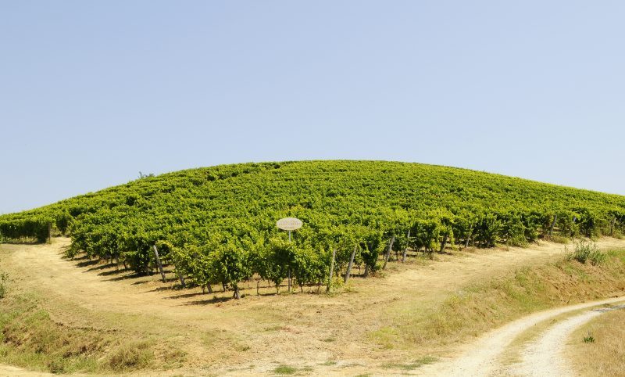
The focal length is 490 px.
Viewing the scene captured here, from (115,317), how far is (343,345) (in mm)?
10668

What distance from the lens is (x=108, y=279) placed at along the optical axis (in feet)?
110

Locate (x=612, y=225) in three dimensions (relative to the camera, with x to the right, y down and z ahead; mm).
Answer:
(31454, 3886, 51156)

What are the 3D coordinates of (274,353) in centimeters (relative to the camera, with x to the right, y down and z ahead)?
(-130, 564, 1675)

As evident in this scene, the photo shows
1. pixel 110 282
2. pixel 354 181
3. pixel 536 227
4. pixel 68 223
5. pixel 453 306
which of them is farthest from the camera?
pixel 354 181

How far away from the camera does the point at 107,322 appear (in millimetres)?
21172

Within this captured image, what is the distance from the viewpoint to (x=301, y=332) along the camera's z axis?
1900 cm

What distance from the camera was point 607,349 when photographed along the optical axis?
16375 mm

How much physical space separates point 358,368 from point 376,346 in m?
2.89

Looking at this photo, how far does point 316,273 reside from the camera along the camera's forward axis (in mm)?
26203

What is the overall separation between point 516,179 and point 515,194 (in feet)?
48.6

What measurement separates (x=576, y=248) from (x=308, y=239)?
21.4 metres

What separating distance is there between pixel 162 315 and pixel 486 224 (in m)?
29.7

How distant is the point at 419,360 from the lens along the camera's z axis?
16.4 meters

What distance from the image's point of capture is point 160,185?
2692 inches

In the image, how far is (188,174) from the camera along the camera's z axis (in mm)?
75000

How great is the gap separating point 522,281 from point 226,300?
17.7m

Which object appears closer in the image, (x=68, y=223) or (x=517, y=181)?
(x=68, y=223)

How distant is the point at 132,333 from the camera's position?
19.3 m

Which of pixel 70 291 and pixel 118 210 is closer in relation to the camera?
pixel 70 291

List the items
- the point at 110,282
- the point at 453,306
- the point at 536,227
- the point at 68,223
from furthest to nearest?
1. the point at 68,223
2. the point at 536,227
3. the point at 110,282
4. the point at 453,306

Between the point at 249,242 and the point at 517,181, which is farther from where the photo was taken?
the point at 517,181

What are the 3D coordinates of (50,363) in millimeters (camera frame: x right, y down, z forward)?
(-10546, 7025, 19656)
